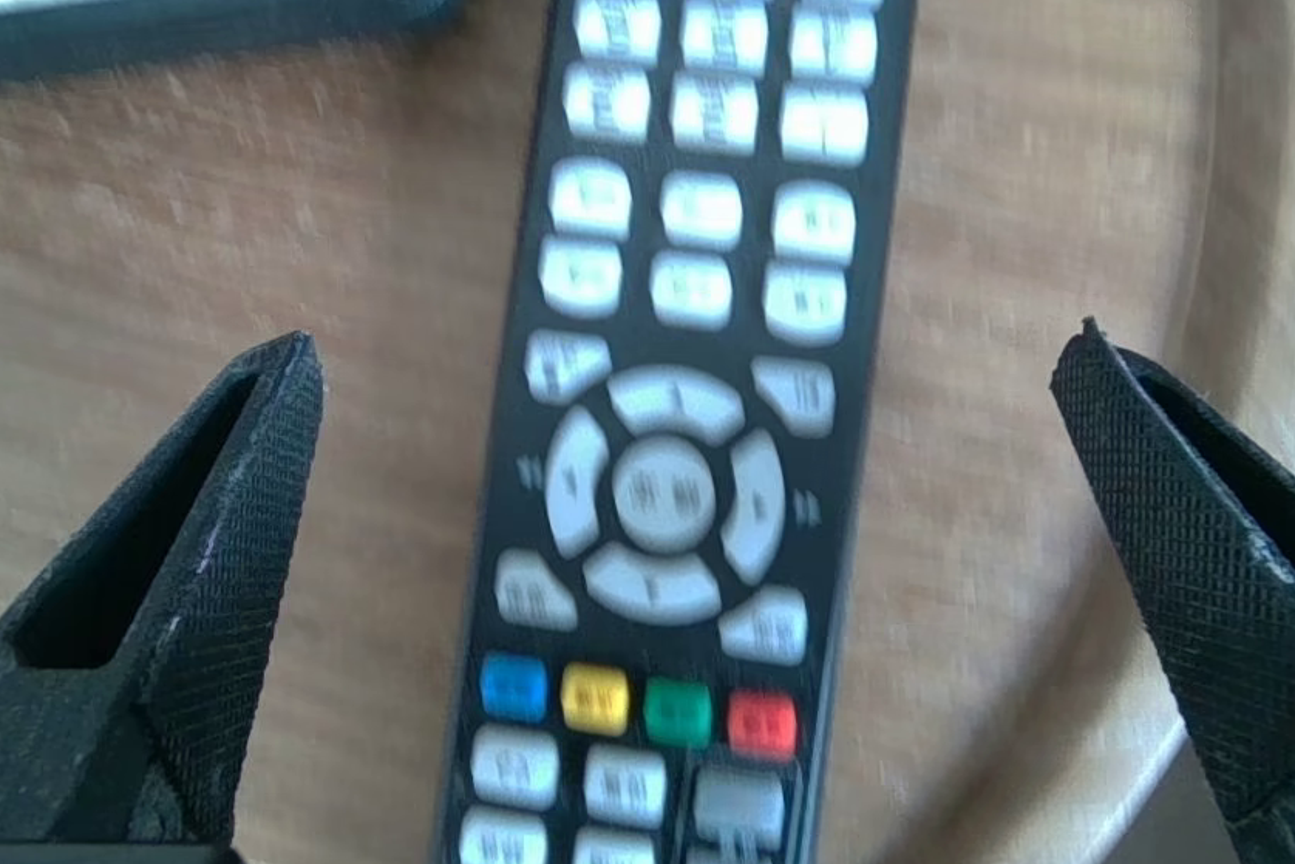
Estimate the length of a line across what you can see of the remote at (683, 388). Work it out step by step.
Physical span ≈ 5.2 cm
Endpoints: (503, 367), (865, 410)
Span in the image = √((865 − 503)² + (410 − 367)²) = 365 px
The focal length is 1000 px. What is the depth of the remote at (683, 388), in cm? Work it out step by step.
Depth = focal length × physical span ÷ span in the image = 1000 × 5.2 ÷ 365 = 14.2 cm
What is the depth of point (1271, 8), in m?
0.16
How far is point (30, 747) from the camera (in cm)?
6.7
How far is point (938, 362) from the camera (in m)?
0.16
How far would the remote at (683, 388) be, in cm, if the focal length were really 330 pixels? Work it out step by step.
Depth = focal length × physical span ÷ span in the image = 330 × 5.2 ÷ 365 = 4.7 cm
